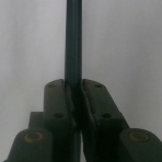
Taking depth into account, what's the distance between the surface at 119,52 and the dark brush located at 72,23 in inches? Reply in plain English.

2.5 in

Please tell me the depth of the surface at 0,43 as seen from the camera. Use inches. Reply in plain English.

Close to 5.2 in.

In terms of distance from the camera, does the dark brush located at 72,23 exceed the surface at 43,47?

No

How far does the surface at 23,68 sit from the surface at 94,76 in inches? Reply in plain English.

1.7 in or so.

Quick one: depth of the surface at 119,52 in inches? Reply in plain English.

Around 5.8 in.

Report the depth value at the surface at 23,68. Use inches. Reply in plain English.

5.4 in, roughly.

